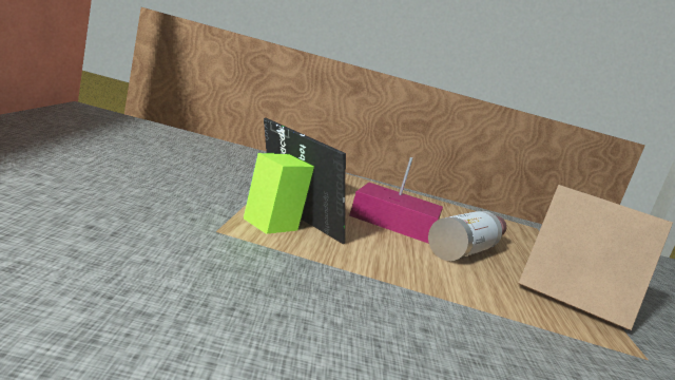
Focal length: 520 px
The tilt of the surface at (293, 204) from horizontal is 90°.
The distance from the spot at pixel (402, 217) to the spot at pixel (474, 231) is 9.6 cm.
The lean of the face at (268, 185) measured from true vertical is 0°.
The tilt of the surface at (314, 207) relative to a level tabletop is 68°.
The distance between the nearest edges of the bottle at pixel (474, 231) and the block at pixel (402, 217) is 0.8 cm.
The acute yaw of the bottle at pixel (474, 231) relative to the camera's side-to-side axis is 50°.
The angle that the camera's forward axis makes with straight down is 75°.
